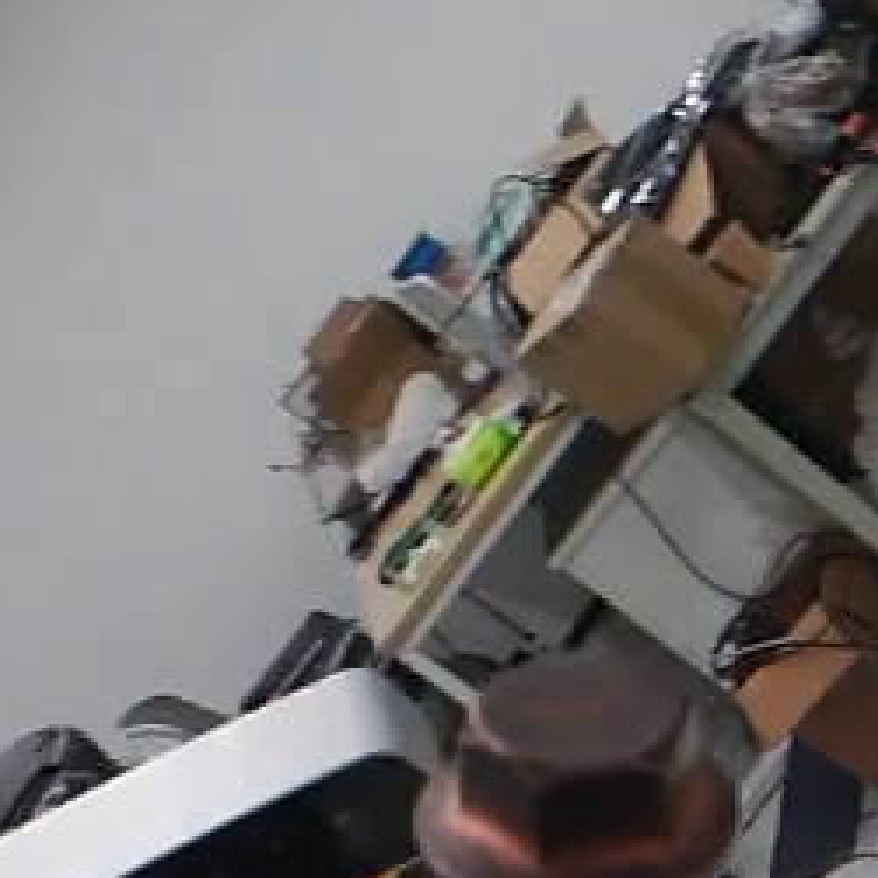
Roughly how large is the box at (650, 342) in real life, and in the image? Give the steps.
True size ~ 23.7 cm
Edge pixels: (569, 281), (700, 380)
Size in the image = sqrt((700 - 569)**2 + (380 - 281)**2) = 164 px
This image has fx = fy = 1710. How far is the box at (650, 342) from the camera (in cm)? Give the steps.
Depth = focal length * true size / size in the image = 1710 * 23.7 / 164 = 247.1 cm
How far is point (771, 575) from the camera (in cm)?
290.3
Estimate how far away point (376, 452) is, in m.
4.12
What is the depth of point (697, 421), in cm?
263.4
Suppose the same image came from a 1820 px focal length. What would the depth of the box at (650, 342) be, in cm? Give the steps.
Depth = focal length * true size / size in the image = 1820 * 23.7 / 164 = 263.0 cm
